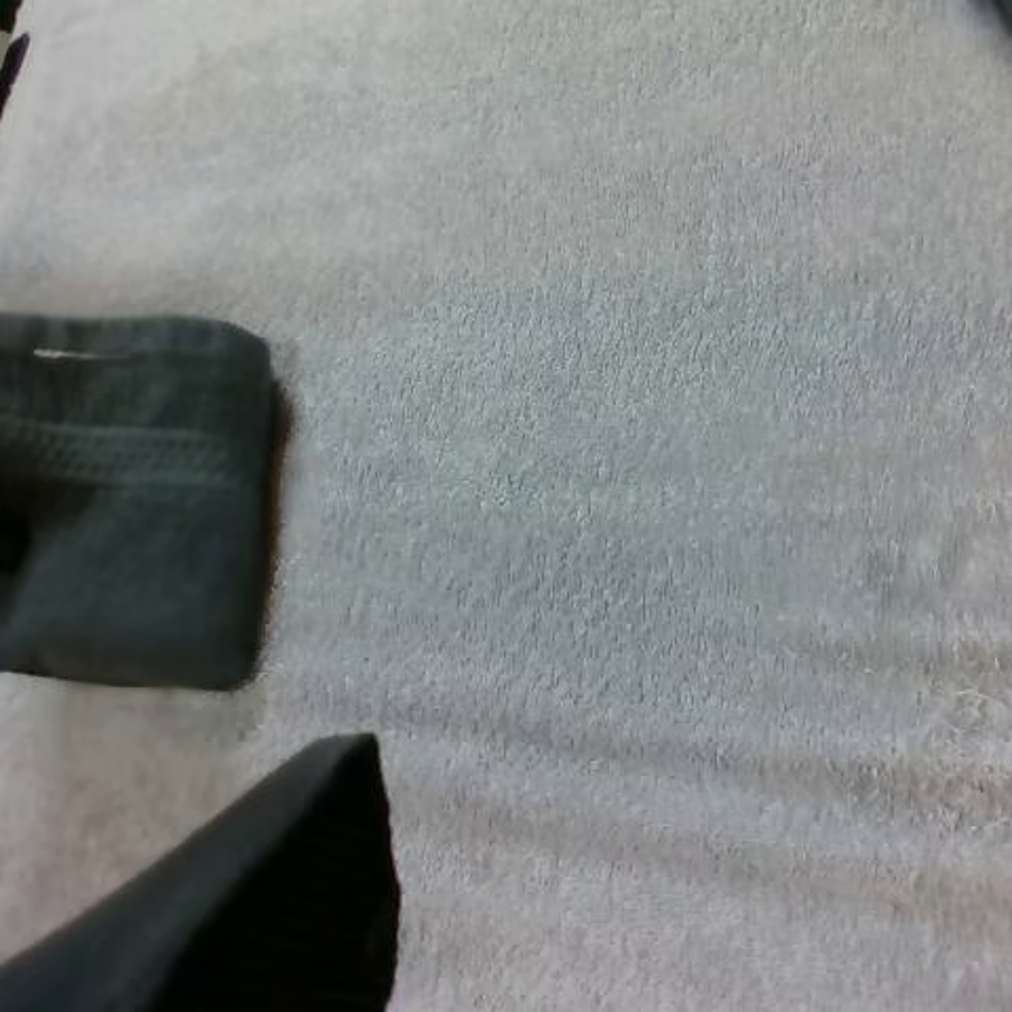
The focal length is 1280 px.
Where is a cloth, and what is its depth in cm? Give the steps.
Location: (133, 420)
Edge pixels: (131, 685), (136, 320)
Apparent span = sqrt((136 - 131)**2 + (685 - 320)**2) = 365 px
Physical span ~ 15.7 cm
Distance = focal length * physical span / apparent span = 1280 * 15.7 / 365 = 55.1 cm
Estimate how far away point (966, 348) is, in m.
0.41
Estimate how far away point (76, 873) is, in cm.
50.6
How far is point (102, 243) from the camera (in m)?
0.64
